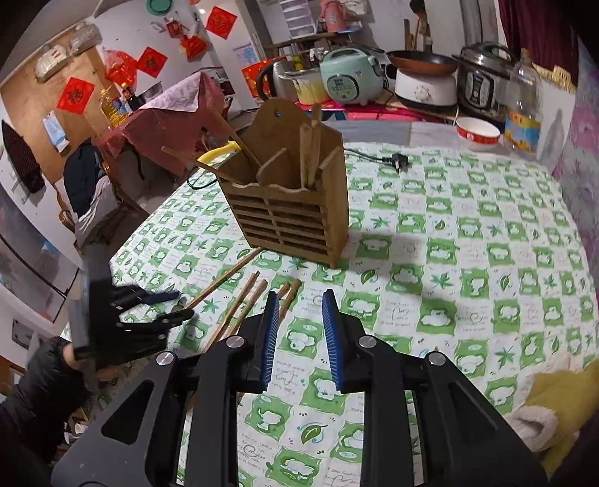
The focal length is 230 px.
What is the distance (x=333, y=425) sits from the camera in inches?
6.47

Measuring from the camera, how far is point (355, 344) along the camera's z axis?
8.2 centimetres

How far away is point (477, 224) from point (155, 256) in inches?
22.54

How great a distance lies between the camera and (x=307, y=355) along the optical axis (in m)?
0.222

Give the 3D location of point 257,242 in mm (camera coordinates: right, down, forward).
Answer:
(-63, 3, 334)

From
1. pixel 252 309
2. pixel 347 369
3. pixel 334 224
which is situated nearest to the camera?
pixel 347 369

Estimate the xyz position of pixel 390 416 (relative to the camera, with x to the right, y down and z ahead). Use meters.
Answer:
(0.025, 0.049, 0.046)

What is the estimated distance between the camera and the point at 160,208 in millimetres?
548

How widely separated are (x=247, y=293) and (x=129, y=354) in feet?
0.568

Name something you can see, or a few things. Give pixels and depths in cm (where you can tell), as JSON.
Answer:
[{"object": "red-and-white bowl", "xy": [477, 131], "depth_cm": 37.6}, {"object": "slatted wooden utensil holder", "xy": [292, 209], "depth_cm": 24.8}, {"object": "yellow towel", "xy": [554, 408]}]

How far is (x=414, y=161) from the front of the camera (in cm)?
40.8

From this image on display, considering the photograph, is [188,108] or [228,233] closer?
[228,233]

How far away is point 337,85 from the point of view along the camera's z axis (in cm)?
64.4

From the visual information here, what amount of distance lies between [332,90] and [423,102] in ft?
1.038

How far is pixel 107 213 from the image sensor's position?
1.095 meters

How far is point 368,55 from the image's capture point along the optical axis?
0.565 metres

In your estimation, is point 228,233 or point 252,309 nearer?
point 252,309

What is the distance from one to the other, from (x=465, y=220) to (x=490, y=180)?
156 mm
